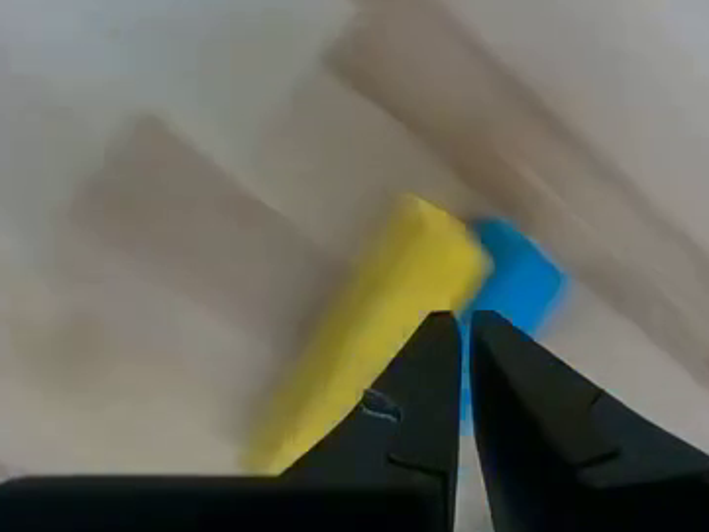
what is distance between pixel 641,319 and the blue block at 515,279
A rough figure will do. Tell me briefly. Best guess: 5 centimetres.
From where this photo was taken, how far away is the blue block at 515,279? A rough figure will do. Tell me briefly. About 13 centimetres from the camera.
What depth does the camera see pixel 653,108 at? A rough figure will do. Tell me briefly. 14 centimetres, roughly.
Less than 8 centimetres between the lens and pixel 73,32? No
Depth check: is pixel 543,297 in front of pixel 641,319 from the camera's point of view? Yes
Which has the lower depth value, pixel 358,324 or pixel 71,426? Answer in a sentence. The nearer one is pixel 358,324.
i need the depth for pixel 126,521
A rough figure will do. Tell me briefly. Around 4 centimetres.
